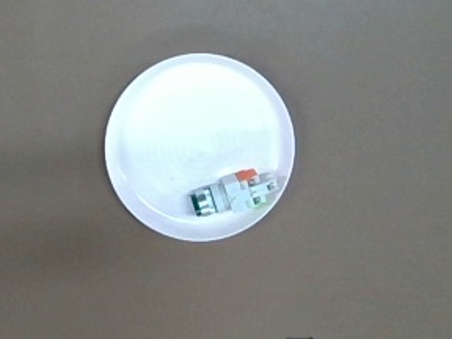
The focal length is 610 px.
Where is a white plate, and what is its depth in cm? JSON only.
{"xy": [200, 120], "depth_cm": 60.4}
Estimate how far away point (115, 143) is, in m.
0.601
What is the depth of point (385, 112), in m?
0.600
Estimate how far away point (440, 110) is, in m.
0.598
